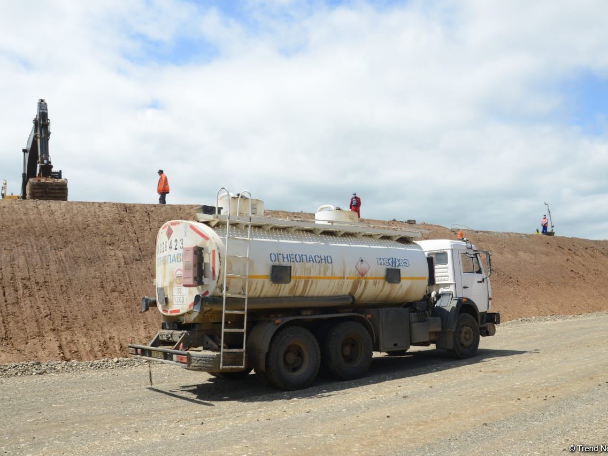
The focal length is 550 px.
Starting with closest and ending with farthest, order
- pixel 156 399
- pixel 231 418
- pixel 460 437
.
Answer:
1. pixel 460 437
2. pixel 231 418
3. pixel 156 399

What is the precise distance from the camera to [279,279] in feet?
34.3

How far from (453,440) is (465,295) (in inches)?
319

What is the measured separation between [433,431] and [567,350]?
8753 millimetres

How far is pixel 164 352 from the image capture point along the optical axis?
997cm

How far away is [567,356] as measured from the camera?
42.9 feet

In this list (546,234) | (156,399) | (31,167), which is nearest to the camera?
(156,399)

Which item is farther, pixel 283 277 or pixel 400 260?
pixel 400 260

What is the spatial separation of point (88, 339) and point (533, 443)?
1353 centimetres

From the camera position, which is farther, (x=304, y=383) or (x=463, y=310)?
(x=463, y=310)

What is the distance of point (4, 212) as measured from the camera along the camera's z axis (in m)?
20.3

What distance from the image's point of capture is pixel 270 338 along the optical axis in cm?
1002

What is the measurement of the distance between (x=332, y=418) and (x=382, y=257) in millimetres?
5020

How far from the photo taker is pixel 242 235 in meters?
10.3

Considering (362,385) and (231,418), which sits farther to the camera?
(362,385)

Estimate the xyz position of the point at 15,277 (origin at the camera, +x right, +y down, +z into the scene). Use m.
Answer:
(-9.19, 1.59, 17.60)

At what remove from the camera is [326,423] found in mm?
7586

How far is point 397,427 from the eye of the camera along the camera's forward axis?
7.20 meters

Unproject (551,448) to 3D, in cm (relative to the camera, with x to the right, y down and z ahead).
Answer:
(279, 248, 615)

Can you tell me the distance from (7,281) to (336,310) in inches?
454

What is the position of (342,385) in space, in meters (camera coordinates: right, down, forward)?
(0.75, 3.07, 10.68)

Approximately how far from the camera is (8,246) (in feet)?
61.5

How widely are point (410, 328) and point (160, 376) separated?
5759 millimetres
